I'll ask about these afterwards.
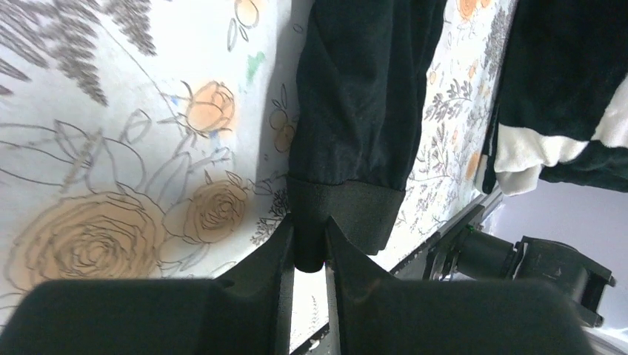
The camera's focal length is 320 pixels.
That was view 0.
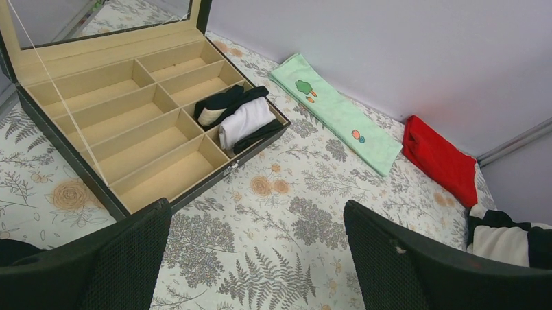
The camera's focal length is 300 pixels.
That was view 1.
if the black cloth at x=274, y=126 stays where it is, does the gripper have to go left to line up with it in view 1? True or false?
false
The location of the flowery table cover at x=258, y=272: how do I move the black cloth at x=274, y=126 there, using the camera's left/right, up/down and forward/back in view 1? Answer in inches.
left by 1.1 inches, then down by 8.9 inches, then back by 3.5 inches
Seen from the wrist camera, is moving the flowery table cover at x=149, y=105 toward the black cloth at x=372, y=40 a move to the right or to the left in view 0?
right
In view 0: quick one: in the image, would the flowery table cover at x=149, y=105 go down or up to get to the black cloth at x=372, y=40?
up
